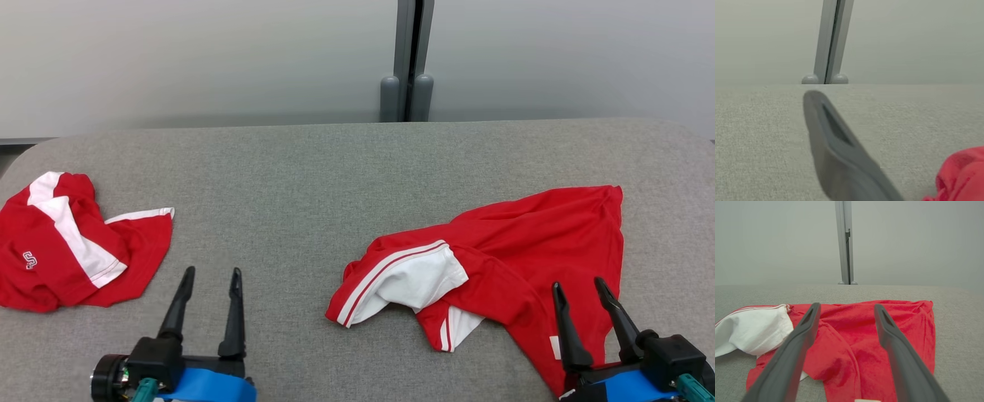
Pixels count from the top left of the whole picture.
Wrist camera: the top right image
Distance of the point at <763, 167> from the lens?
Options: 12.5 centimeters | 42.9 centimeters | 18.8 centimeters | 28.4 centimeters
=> 28.4 centimeters
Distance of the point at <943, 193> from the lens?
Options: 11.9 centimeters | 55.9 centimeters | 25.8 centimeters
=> 25.8 centimeters
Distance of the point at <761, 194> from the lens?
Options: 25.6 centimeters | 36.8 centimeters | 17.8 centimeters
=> 25.6 centimeters
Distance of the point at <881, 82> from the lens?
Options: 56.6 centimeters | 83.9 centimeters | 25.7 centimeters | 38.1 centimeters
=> 83.9 centimeters
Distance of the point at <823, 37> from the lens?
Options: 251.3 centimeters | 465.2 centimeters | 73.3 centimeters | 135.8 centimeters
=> 73.3 centimeters
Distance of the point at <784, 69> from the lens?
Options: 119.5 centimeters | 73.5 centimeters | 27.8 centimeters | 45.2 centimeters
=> 73.5 centimeters
